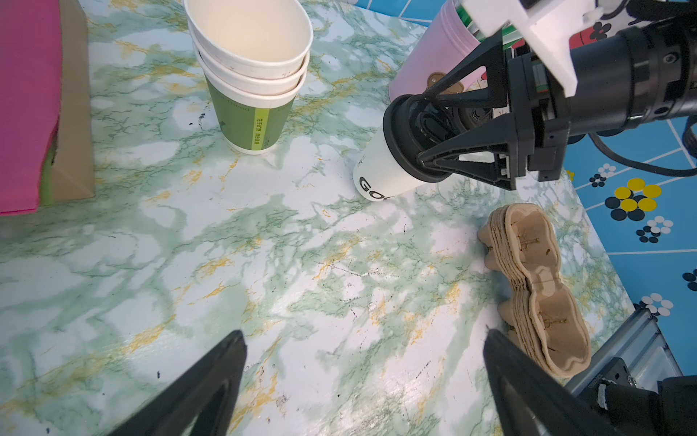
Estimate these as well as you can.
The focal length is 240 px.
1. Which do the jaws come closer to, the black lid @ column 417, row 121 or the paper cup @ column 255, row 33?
the black lid
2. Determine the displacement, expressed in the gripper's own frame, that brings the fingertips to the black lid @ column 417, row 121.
right by 0.054 m, up by 0.050 m and forward by 0.172 m
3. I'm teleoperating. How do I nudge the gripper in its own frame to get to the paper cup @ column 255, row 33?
left by 0.098 m, up by 0.119 m and forward by 0.210 m
